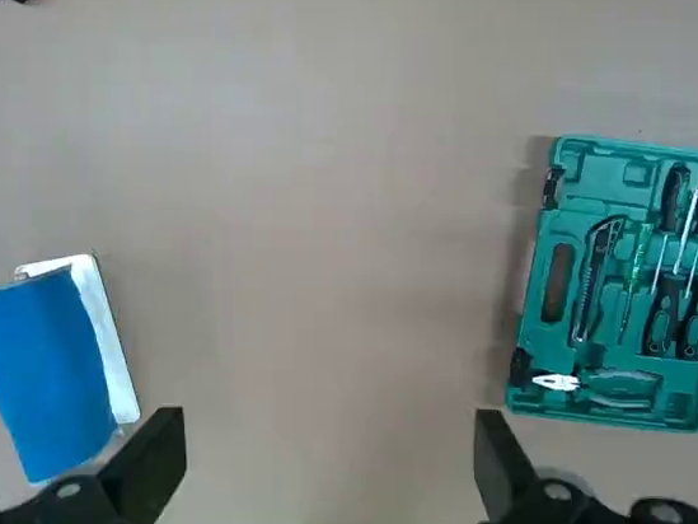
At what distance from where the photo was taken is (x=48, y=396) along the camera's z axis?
1.871ft

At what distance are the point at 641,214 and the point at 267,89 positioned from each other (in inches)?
18.68

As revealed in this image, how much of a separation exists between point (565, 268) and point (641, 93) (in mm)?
227

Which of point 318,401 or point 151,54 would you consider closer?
point 151,54

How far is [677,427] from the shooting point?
628mm

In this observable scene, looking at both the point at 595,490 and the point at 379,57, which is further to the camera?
the point at 595,490

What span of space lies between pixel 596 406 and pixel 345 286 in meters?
0.36

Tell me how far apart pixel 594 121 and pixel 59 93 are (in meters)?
0.66

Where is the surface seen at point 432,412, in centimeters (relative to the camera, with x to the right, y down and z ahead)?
(11.5, 20.6, 67.4)

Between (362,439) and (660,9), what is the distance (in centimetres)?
65.1

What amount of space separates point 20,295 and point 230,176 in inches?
10.51

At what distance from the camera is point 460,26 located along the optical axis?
1.868 feet

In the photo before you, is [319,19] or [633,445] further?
[633,445]

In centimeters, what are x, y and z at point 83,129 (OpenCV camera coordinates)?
(-33.2, -16.6, 61.9)

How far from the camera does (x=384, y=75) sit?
586mm

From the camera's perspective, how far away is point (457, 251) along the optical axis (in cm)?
62.6

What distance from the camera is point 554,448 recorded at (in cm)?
67.8

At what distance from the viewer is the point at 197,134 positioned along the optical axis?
2.008ft

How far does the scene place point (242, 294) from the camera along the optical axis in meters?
0.65

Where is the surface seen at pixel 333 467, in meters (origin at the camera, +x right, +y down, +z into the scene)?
(-0.021, 0.291, 0.700)

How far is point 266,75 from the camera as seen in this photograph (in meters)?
0.59
